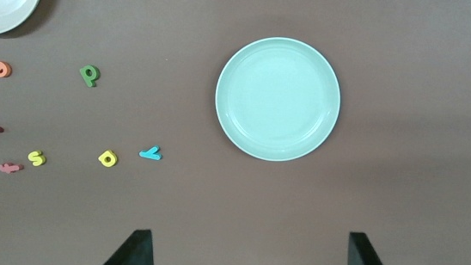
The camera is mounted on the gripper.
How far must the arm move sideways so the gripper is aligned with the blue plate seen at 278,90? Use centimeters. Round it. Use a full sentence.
For the fingers to line up with the blue plate seen at 278,90, the hand should shift 2cm right.
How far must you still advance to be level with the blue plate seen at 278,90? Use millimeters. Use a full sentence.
The remaining forward travel before the fingers are even with the blue plate seen at 278,90 is 394mm.
